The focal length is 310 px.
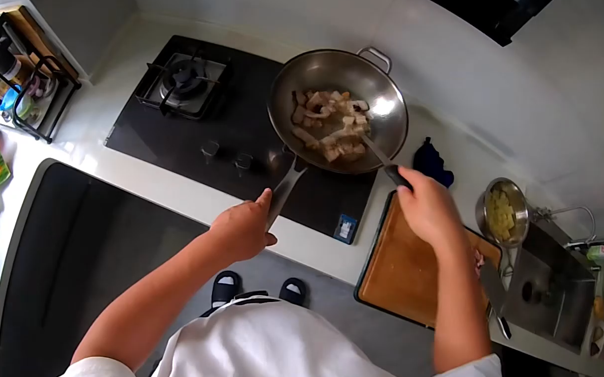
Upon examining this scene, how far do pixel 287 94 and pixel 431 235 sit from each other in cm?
46.4

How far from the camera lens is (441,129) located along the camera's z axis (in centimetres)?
86.9

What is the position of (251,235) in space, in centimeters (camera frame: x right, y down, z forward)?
(-7.4, 6.8, 44.0)

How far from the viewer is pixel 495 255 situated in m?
0.806

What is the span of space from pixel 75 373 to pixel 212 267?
23.3 centimetres

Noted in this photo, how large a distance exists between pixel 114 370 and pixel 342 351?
0.262m

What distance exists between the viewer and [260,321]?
375mm

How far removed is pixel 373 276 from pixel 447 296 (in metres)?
0.363

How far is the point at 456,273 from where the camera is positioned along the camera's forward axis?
36.8cm

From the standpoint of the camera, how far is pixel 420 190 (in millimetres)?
431

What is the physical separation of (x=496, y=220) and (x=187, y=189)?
1352 millimetres

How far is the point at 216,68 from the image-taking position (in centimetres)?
85.4

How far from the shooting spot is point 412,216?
42.8 cm

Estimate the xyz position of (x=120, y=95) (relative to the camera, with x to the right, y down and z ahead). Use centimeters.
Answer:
(-53.7, -30.9, 78.3)

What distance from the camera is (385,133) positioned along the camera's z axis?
28.39 inches

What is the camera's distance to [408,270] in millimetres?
730

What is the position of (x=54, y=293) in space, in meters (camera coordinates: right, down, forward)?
(-1.028, 0.390, 0.900)
